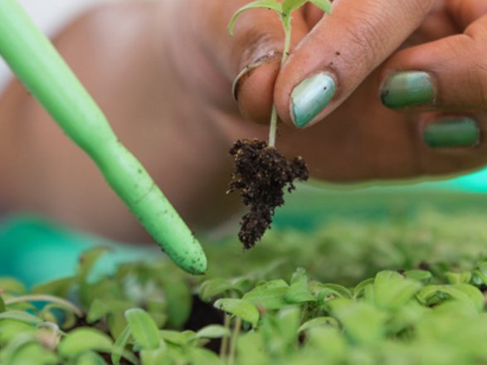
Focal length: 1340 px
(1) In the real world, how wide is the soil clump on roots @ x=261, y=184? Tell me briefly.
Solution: 2 centimetres or so.
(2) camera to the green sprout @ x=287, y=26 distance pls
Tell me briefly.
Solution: I'd estimate 39 centimetres.
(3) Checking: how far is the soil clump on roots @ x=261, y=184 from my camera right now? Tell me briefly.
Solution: That's 38 centimetres.
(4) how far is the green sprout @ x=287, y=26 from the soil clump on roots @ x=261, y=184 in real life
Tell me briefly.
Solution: About 5 centimetres.
